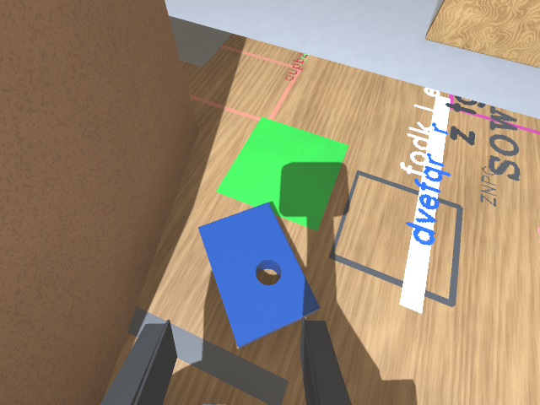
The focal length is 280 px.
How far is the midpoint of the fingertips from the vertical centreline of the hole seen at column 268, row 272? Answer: 3 cm
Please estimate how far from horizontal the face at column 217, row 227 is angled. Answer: 0°
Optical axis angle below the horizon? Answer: 60°
